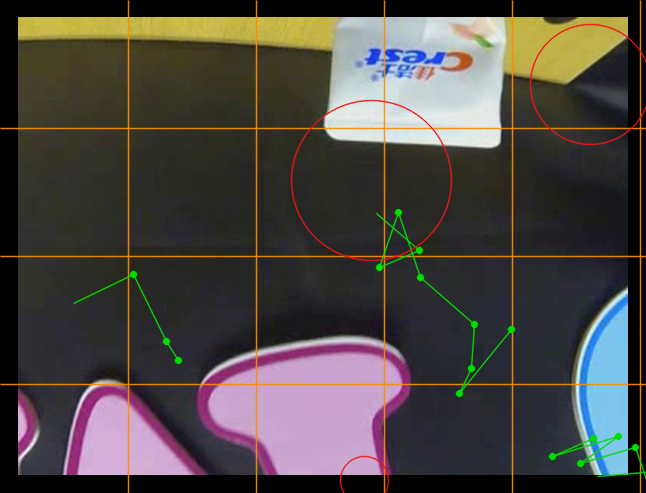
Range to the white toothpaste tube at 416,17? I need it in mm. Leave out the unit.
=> 110
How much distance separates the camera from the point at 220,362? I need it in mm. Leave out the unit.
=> 264
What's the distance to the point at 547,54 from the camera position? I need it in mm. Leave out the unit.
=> 509
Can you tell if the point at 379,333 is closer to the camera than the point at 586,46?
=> Yep.
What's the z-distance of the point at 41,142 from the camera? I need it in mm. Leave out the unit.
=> 310
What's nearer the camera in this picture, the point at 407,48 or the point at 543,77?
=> point at 407,48
